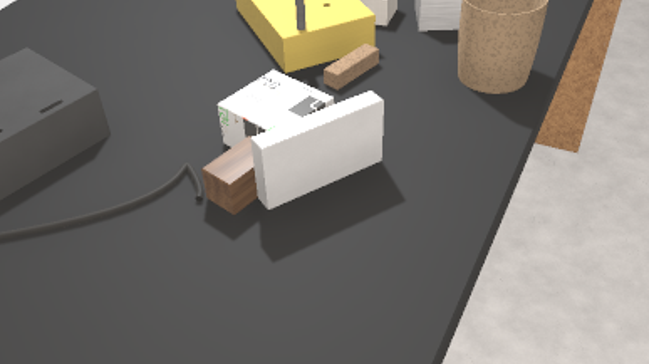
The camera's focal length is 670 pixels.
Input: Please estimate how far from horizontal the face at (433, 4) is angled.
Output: 90 deg.
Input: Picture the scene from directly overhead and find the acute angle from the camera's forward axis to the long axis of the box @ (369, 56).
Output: 44 deg.
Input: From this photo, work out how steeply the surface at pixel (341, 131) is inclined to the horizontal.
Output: 90 deg.
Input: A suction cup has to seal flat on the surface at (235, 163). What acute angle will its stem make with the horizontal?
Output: 90 deg.
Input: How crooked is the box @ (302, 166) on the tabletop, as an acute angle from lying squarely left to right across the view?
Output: 32 deg.
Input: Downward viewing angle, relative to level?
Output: 41 deg.
